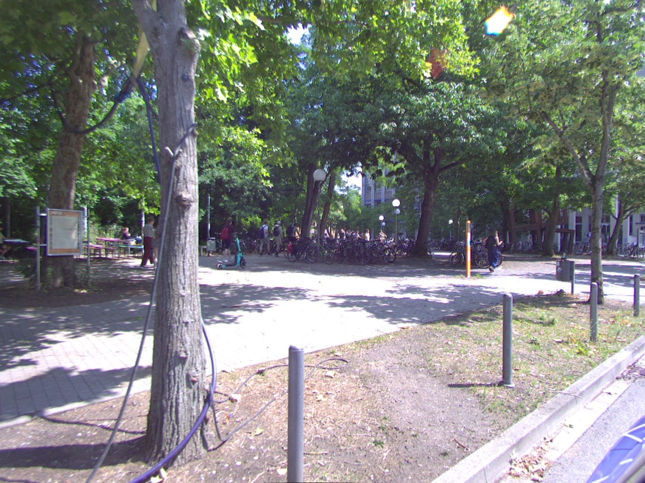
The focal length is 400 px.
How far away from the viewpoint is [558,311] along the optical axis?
7569mm

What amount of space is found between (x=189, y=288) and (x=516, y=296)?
733 centimetres

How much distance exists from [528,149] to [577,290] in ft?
19.3

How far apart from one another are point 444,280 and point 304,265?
19.8 ft

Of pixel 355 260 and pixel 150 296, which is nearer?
pixel 150 296

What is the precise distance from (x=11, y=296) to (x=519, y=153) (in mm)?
17461

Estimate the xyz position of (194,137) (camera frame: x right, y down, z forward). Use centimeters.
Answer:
(-79, -61, 243)

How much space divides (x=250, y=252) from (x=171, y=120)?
21957mm

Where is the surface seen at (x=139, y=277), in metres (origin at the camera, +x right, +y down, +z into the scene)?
(-4.93, 0.93, 10.67)

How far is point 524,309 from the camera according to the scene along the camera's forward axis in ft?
24.9

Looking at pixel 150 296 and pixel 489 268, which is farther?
pixel 489 268

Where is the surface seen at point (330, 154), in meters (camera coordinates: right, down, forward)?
(0.40, -4.09, 19.51)

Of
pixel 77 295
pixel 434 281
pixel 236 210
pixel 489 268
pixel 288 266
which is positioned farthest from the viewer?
pixel 236 210

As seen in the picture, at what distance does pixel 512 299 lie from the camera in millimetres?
8643

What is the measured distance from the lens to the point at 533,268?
17.1 metres

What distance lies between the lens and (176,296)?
7803mm

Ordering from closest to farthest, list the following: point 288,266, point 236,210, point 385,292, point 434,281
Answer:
point 385,292, point 434,281, point 288,266, point 236,210

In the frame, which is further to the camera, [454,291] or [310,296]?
[454,291]

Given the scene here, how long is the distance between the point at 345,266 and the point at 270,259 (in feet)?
14.1

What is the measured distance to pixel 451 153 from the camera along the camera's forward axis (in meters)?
20.1

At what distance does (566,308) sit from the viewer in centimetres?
794

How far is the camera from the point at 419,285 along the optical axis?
1035 centimetres

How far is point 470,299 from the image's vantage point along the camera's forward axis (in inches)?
331
